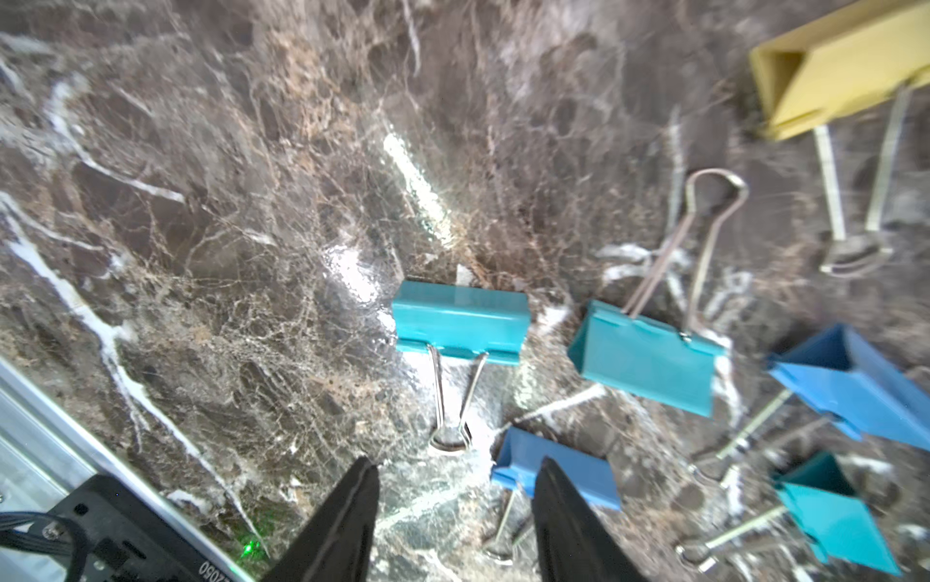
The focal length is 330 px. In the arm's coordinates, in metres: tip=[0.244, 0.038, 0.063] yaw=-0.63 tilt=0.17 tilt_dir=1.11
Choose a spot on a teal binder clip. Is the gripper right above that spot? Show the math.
Teal binder clip: pixel (627, 350)
Going straight down, the gripper lands at: (457, 374)
Gap right in the image ≈ 0.065 m
Gap up in the image ≈ 0.020 m
Image right, in the arm's axes = (cos(yaw), sin(yaw)) = (cos(-0.63), sin(-0.63)) = (0.808, -0.589)
Image up, in the arm's axes = (-sin(yaw), cos(yaw)) = (0.589, 0.808)
Move = gap right × image right + gap up × image up = 0.065 × (0.808, -0.589) + 0.020 × (0.589, 0.808) = (0.064, -0.022) m
Target = tip + move = (0.244, 0.038) + (0.064, -0.022) = (0.308, 0.016) m
Length of the move = √(0.064² + (-0.022)²) = 0.068 m
Lined up (within 0.02 m)? 0.068 ≥ 0.02, so no
